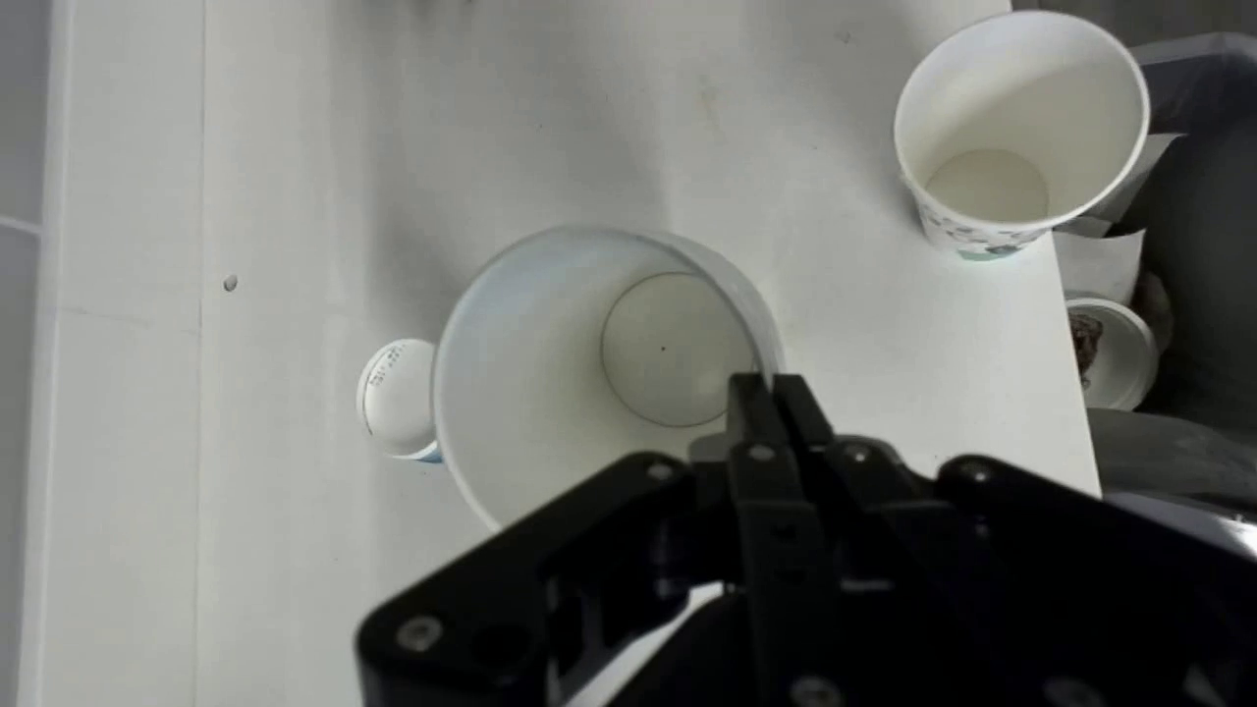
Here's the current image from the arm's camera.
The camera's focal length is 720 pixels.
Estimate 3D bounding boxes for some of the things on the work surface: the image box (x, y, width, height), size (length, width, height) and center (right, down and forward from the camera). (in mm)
- white paper cup: [894, 11, 255, 249]; [86, 84, 111]; [170, -84, 330] mm

